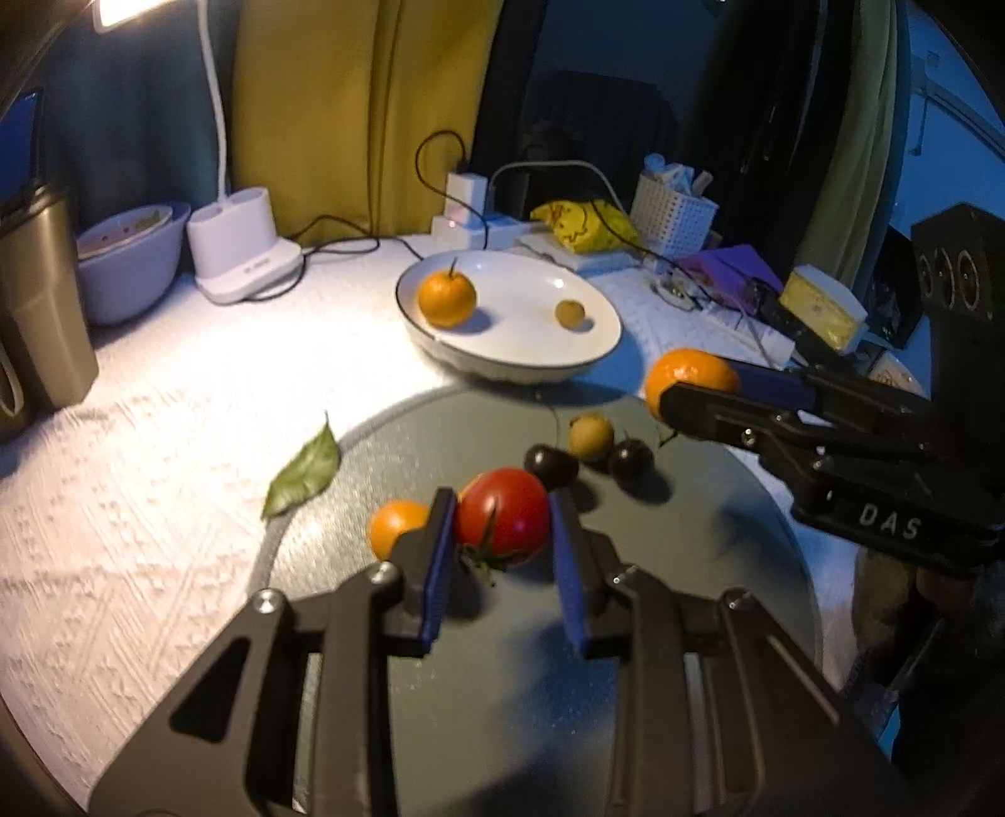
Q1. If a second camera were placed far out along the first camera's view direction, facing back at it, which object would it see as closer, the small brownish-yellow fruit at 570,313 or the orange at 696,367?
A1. the small brownish-yellow fruit

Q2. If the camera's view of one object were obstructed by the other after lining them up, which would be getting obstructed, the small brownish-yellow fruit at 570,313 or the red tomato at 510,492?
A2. the small brownish-yellow fruit

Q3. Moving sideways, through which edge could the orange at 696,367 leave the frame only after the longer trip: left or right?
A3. left

